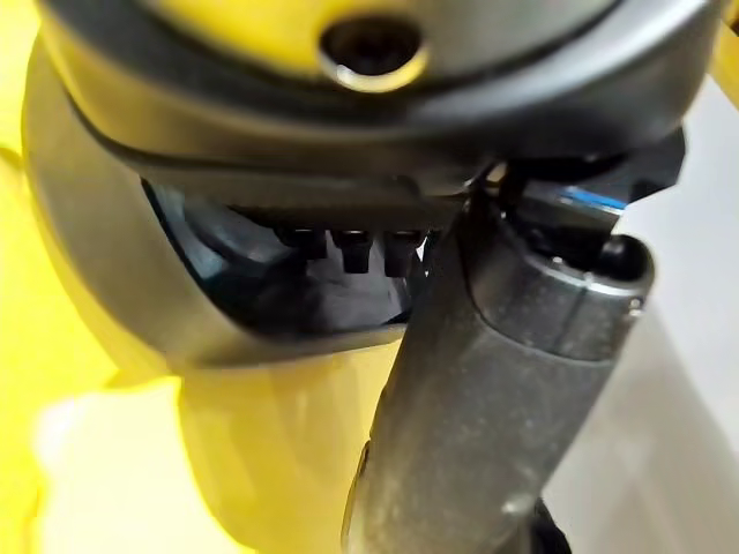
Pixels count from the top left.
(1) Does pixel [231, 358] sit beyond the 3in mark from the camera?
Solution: yes
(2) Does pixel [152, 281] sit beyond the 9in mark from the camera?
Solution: no
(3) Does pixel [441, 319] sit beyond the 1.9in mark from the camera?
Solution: yes
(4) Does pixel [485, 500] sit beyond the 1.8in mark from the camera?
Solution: yes
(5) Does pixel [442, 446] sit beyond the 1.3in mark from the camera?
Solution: yes
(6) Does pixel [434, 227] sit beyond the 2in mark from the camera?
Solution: yes
